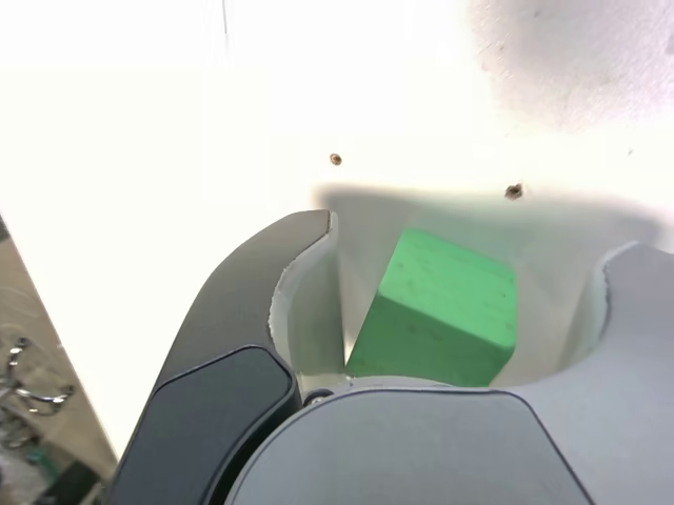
Between the surface at (325, 113) and the surface at (107, 383), the distance is 27.0 cm.
Of the surface at (350, 325) and the surface at (325, 113), the camera is farther from the surface at (350, 325).
The distance of the surface at (379, 198) from the surface at (297, 113) is about 3.9 cm.
Of the surface at (73, 69) and the surface at (297, 113), the one farther from the camera is the surface at (73, 69).
Of the surface at (379, 198) and the surface at (107, 383), the more remote from the camera is the surface at (107, 383).
In this image, the depth of the surface at (231, 87) is roughly 13.6 cm.
